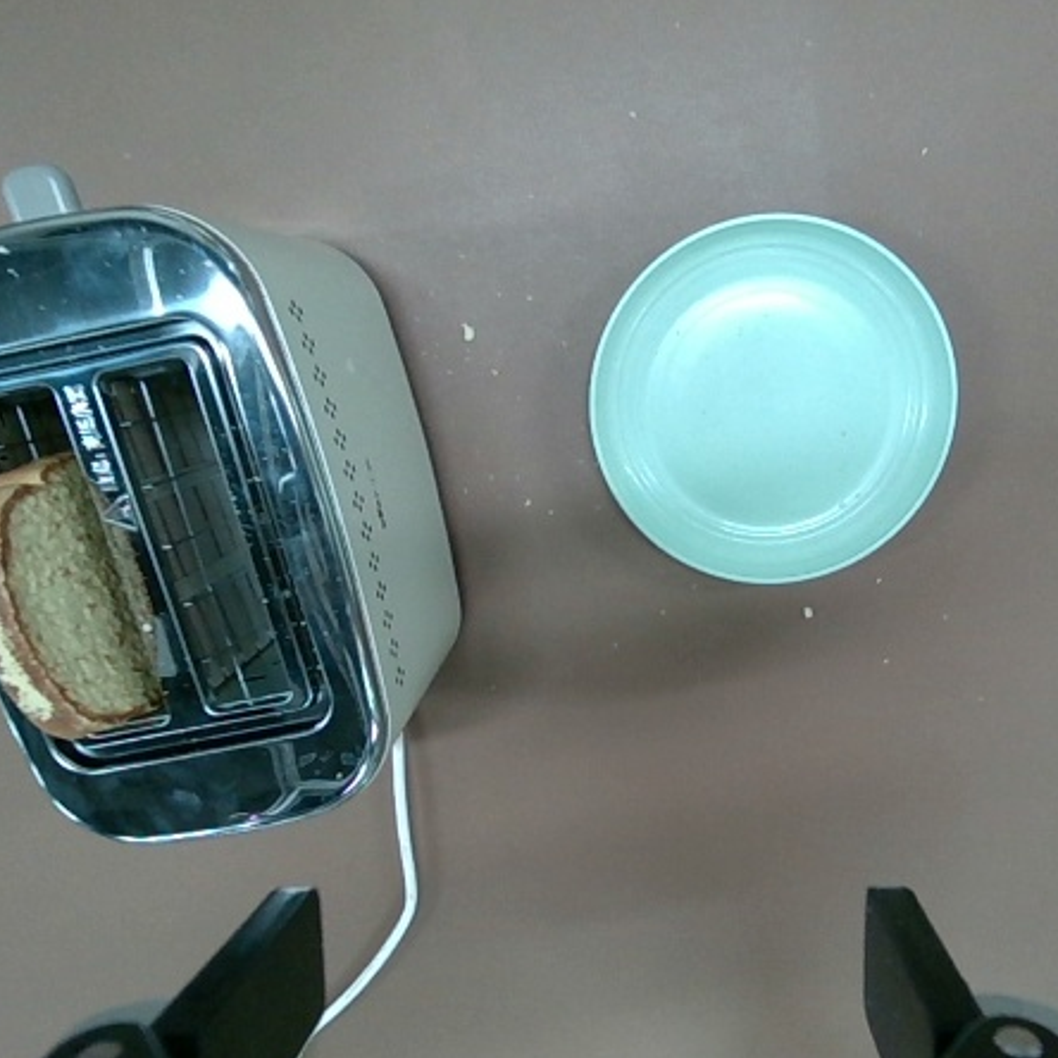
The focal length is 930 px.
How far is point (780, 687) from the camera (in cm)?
56.9
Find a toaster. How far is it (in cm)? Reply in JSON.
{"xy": [215, 368], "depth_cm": 33.7}
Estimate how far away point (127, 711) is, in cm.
36.0
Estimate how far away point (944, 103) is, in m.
0.48
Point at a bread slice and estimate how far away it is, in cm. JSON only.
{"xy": [53, 584], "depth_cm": 33.7}
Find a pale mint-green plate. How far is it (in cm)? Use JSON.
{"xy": [773, 387], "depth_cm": 51.6}
